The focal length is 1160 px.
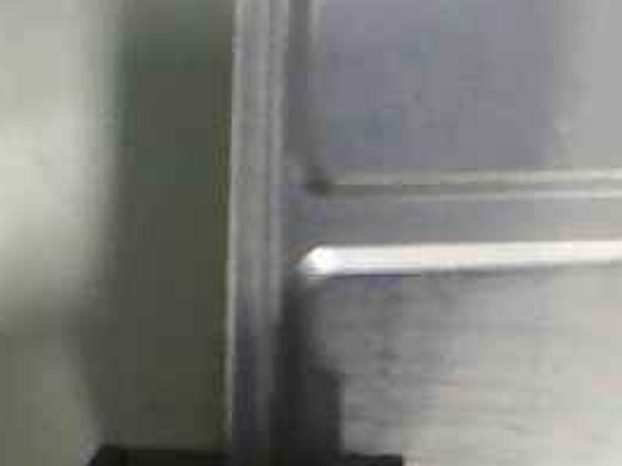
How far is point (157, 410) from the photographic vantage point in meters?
0.127

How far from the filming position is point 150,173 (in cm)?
12.0

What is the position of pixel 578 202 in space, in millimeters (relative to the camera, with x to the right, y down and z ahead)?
(30, -3, 134)

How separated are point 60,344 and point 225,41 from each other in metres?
0.037

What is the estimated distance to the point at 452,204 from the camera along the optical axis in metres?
0.131

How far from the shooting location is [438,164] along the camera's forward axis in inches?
5.08

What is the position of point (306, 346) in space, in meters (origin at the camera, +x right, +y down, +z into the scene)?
(-0.001, 0.013, 0.130)

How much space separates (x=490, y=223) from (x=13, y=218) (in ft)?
0.171

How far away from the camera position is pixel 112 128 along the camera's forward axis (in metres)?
0.119

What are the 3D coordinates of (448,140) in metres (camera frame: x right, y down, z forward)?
(0.015, -0.010, 0.128)

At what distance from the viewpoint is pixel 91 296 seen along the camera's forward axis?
12.3cm

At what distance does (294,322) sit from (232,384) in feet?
0.037

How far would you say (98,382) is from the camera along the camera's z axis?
126mm

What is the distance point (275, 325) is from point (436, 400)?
0.022m

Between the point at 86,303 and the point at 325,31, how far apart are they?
0.124 ft

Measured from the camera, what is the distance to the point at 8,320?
0.400ft

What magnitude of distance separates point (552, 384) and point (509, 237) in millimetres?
19

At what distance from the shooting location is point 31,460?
0.127 meters
